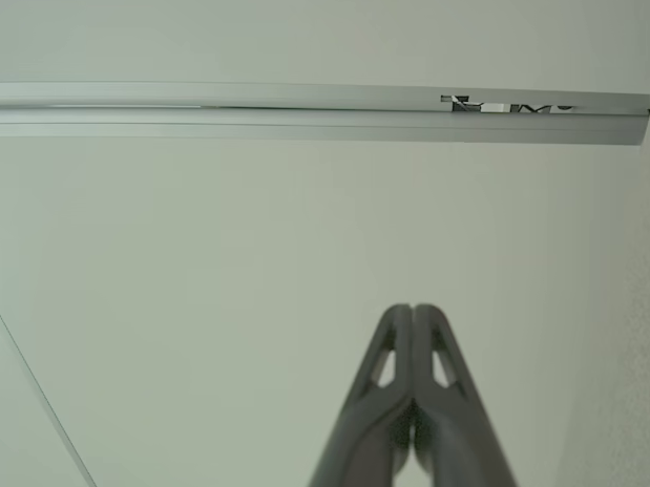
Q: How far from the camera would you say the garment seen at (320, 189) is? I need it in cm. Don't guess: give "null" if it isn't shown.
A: null
Q: Depth check: which is nearer the camera, the spot at (565, 49) or the spot at (209, 68)?
A: The spot at (565, 49)
Q: Give me the depth of the spot at (238, 147). I need it in cm.
A: Approx. 72.4 centimetres
Q: Where in the image can you see a rail? Don't guess: give "null" if it isn't shown.
A: (202, 107)
